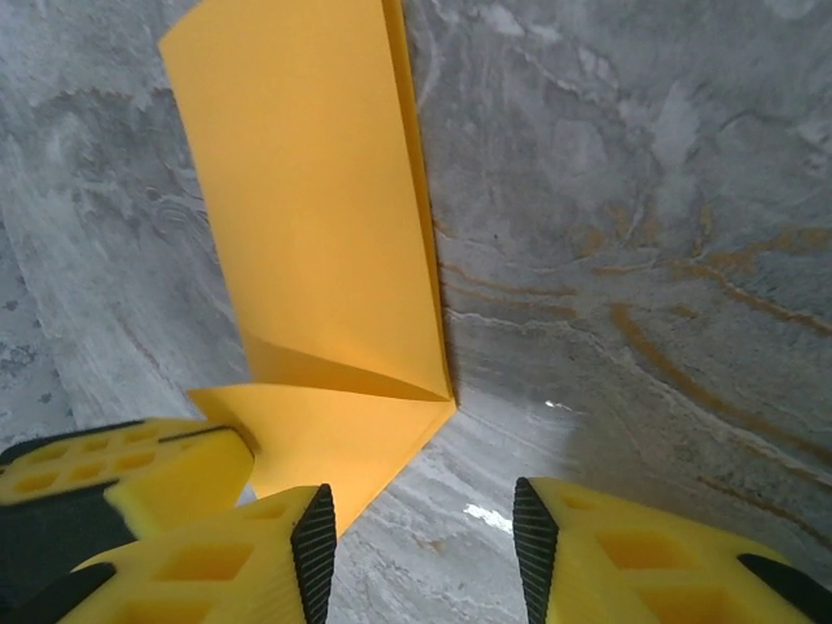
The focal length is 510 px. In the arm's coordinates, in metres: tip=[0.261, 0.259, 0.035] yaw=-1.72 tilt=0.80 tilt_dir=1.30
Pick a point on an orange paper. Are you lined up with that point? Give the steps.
Orange paper: pixel (312, 220)
Going straight down, the gripper lands at: (496, 453)
Gap right in the image ≈ -0.052 m
Gap up in the image ≈ 0.044 m
Image right, in the arm's axes = (cos(yaw), sin(yaw)) = (cos(-1.72), sin(-1.72)) = (-0.149, -0.989)
Image up, in the arm's axes = (-sin(yaw), cos(yaw)) = (0.989, -0.149)
Move = gap right × image right + gap up × image up = -0.052 × (-0.149, -0.989) + 0.044 × (0.989, -0.149) = (0.051, 0.045) m
New position = tip + move = (0.261, 0.259) + (0.051, 0.045) = (0.312, 0.304) m
Length of the move = √(0.051² + 0.045²) = 0.068 m
Lined up (within 0.02 m)? 0.068 ≥ 0.02, so no
